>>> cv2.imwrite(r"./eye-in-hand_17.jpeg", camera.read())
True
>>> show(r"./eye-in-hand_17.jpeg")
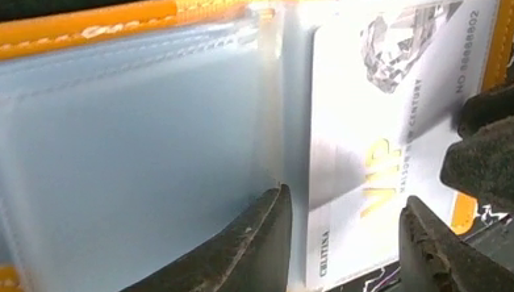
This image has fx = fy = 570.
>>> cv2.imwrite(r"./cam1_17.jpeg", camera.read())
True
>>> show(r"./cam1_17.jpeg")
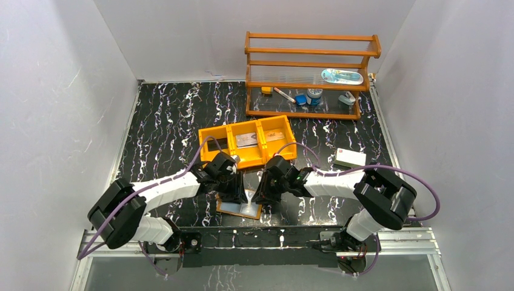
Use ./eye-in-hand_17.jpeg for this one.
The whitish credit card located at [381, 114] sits fifteen centimetres from the camera.
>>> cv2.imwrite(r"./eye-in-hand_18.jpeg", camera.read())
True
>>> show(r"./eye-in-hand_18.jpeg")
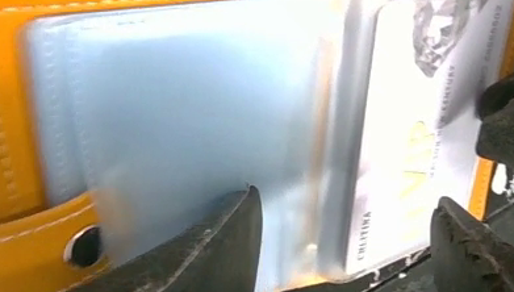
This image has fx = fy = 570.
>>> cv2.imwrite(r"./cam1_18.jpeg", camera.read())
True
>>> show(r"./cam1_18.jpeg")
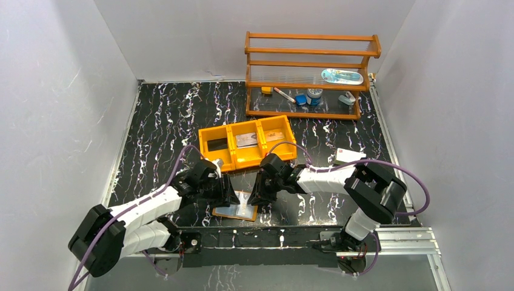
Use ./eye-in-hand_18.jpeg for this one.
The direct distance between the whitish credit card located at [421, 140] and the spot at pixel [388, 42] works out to four centimetres.
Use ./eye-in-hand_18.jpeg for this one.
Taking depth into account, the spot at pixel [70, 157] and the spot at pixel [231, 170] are four centimetres apart.
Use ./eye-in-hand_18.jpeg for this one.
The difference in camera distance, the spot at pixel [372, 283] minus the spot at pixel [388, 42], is seven centimetres.
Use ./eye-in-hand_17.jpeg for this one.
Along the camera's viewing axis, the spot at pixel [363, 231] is seventeen centimetres out.
